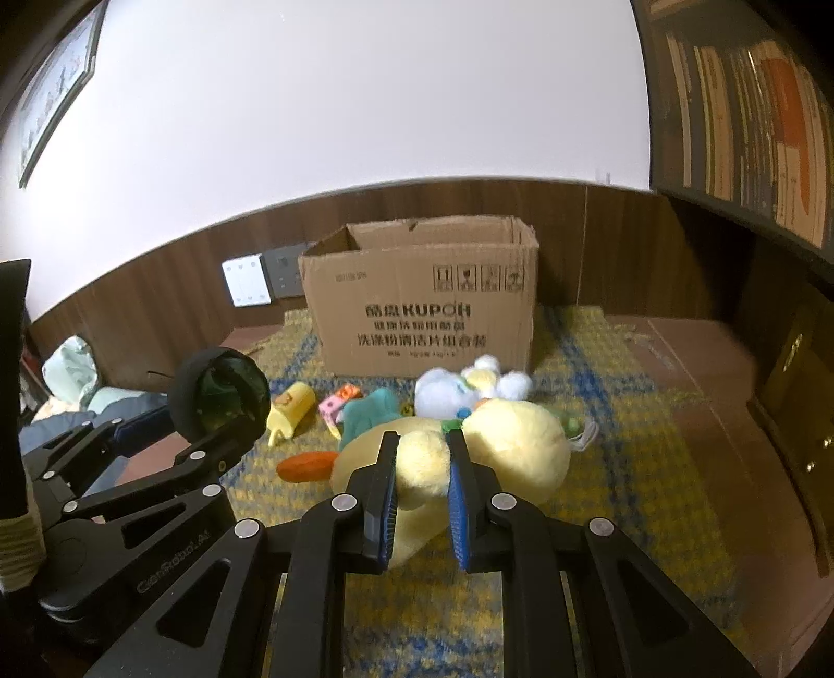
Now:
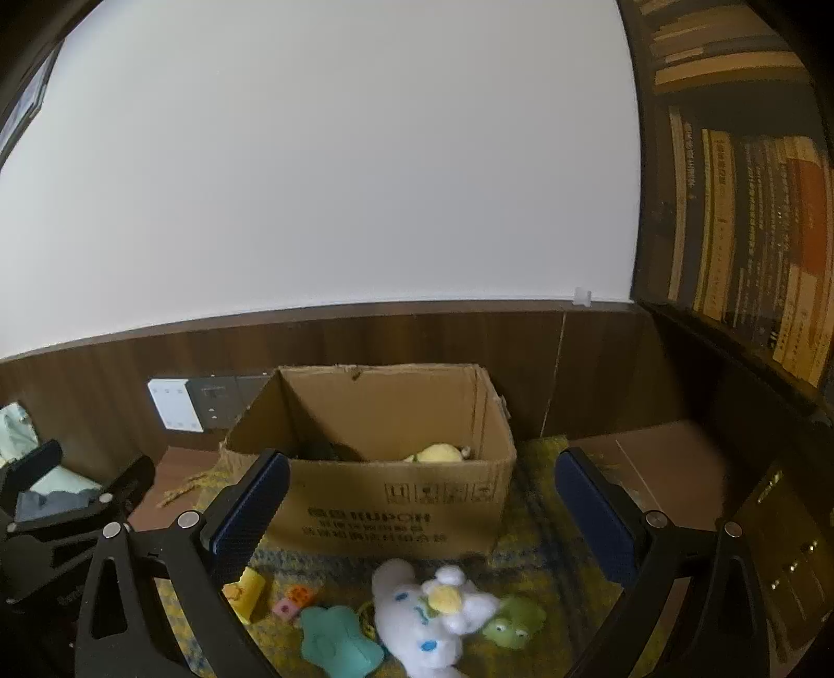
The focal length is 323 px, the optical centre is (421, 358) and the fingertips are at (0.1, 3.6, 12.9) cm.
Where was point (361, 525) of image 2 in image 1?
[410, 323]
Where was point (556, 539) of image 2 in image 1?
[589, 374]
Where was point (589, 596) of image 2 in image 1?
[620, 421]
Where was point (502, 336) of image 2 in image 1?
[533, 203]
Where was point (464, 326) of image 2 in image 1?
[501, 200]
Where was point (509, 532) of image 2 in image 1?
[545, 364]
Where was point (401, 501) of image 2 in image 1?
[445, 288]
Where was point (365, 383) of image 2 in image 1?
[419, 233]
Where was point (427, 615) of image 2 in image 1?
[464, 388]
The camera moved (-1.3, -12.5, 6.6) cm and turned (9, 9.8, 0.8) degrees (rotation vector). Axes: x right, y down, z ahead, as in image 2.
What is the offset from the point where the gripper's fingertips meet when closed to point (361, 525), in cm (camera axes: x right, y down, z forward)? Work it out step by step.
Same point in image 1: (410, 323)
Lens distortion: too large to triangulate
Depth ≈ 24.5 cm
Right of the camera ≈ -5.1 cm
Down from the camera ≈ 14.3 cm
Offset = (right, down, depth) - fingertips = (-5.1, 14.3, 24.5) - (0.1, 3.6, 12.9) = (-5.2, 10.7, 11.6) cm
Between the fingers? no
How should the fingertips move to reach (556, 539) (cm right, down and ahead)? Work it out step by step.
Same point in image 1: (589, 374)
Lens distortion: too large to triangulate
Depth ≈ 28.7 cm
Right of the camera ≈ 14.7 cm
Down from the camera ≈ 19.6 cm
Offset = (right, down, depth) - fingertips = (14.7, 19.6, 28.7) - (0.1, 3.6, 12.9) = (14.6, 16.0, 15.8) cm
Between the fingers? no
